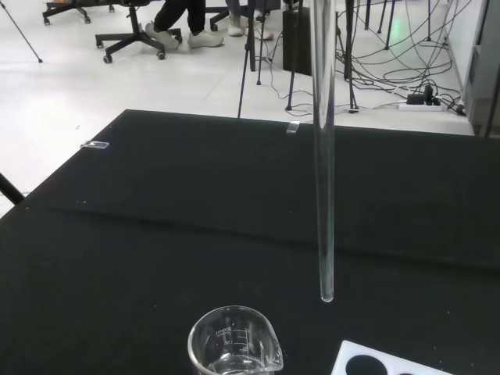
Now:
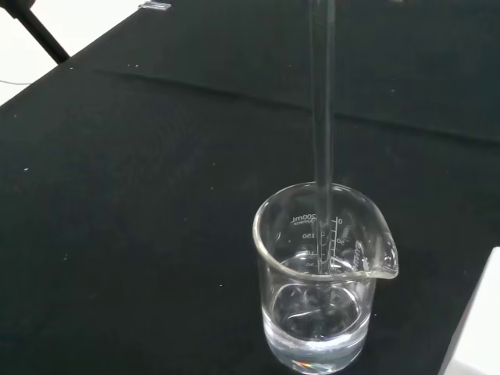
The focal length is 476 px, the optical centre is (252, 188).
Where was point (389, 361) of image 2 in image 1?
out of view
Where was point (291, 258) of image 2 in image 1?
[218, 361]
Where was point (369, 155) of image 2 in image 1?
[274, 267]
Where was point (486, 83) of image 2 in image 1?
[355, 201]
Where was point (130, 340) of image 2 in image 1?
out of view
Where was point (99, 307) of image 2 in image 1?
out of view
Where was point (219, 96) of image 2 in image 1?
[156, 225]
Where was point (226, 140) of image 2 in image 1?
[164, 263]
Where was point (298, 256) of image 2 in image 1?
[222, 358]
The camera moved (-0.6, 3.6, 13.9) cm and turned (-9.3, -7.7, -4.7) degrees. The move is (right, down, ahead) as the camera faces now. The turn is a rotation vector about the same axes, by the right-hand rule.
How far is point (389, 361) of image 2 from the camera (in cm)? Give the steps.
Match in image 1: out of view, so can't triangulate
Depth ≈ 28.4 cm
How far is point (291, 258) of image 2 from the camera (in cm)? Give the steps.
Match in image 1: (218, 361)
Lens distortion: small
Without the rotation = (218, 361) rotated by (9.3, 7.7, 4.7) degrees = (272, 277)
Parallax in x = 272 - 291 = -19 px
Pixels from centre = 272 - 252 = 20 px
Depth = (focal length * move right - pixels from centre * move ahead) / parallax = (476 * (-0.6) - 20 * 13.9) / (-19) = (-285.6 - 278) / (-19) = -563.6 / (-19) = 29.7 cm
